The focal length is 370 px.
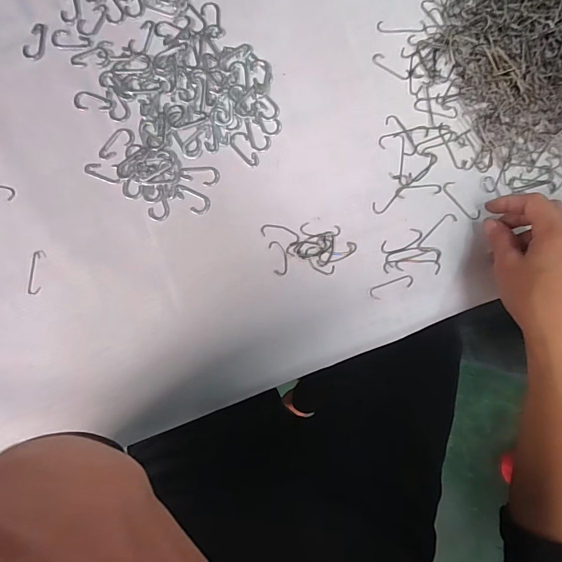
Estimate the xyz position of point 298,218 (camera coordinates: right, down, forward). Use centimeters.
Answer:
(1.6, -5.8, 34.0)

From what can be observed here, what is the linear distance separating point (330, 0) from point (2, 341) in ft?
1.453

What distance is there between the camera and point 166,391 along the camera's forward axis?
0.324 m

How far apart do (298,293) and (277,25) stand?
0.257 meters

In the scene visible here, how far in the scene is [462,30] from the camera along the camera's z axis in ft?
1.127

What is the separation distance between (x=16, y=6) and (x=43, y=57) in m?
0.052

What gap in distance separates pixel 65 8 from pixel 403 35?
0.322m

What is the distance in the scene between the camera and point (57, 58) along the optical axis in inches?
13.52

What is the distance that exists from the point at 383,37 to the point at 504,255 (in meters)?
0.235

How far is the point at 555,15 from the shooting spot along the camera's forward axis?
323 mm

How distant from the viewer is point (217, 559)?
12.28 inches

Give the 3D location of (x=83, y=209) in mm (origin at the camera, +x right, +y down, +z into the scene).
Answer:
(-184, -66, 340)

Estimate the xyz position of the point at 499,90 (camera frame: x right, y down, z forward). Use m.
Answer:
(0.202, -0.177, 0.339)

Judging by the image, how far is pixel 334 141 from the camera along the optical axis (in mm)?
345

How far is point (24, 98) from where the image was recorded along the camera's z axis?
33.8 cm

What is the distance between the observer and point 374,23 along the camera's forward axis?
0.351 m

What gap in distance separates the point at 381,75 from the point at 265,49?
11.3 centimetres

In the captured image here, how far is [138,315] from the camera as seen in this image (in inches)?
13.14
